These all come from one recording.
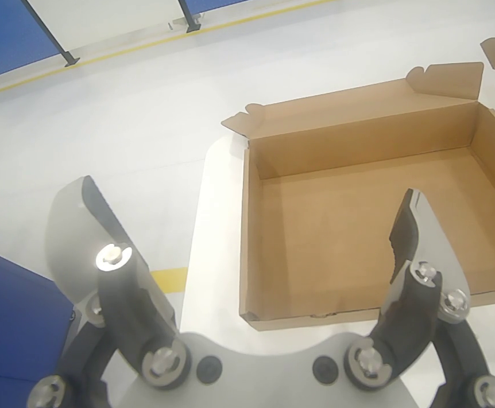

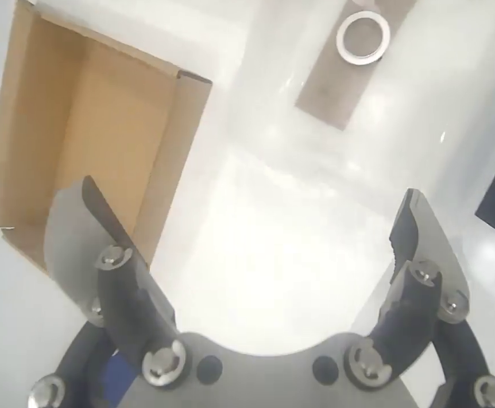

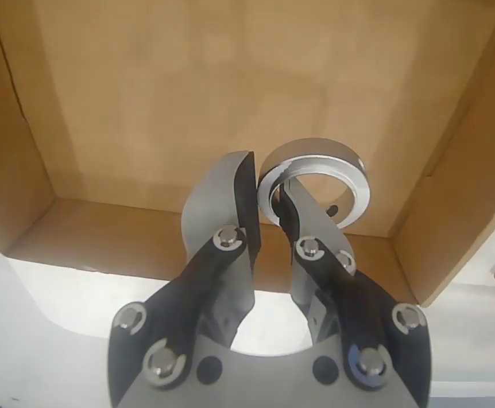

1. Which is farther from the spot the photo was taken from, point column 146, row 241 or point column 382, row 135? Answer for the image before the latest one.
Of the two, point column 146, row 241 and point column 382, row 135, the farther is point column 146, row 241.
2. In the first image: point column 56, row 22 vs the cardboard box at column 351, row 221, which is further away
Of point column 56, row 22 and the cardboard box at column 351, row 221, the one farther from the camera is point column 56, row 22.
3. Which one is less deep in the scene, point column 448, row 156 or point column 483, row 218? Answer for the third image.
Looking at point column 448, row 156 and point column 483, row 218, the camera sits closer to point column 483, row 218.
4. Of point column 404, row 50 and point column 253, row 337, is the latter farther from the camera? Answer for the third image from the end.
no
